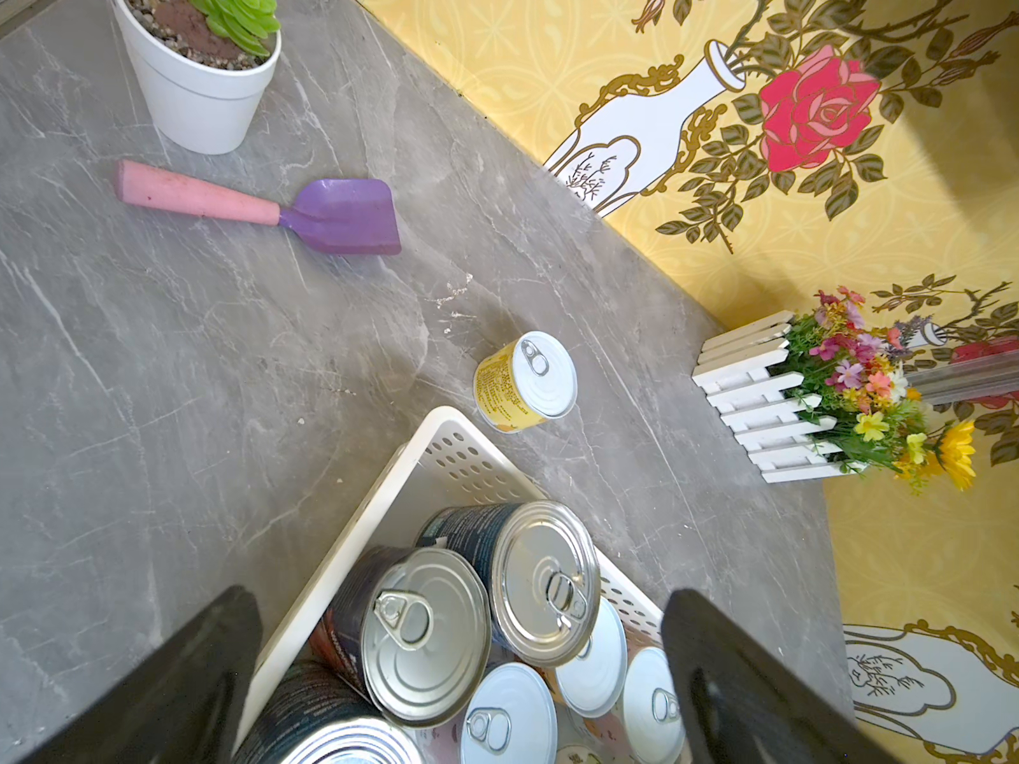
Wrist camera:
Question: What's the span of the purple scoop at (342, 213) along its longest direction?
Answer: ~9.7 cm

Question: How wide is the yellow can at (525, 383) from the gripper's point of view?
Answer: ~9.4 cm

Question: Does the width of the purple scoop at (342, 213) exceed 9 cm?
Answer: No

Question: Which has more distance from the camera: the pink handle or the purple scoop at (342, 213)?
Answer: The purple scoop

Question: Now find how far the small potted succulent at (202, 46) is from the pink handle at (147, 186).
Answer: ~9.1 cm

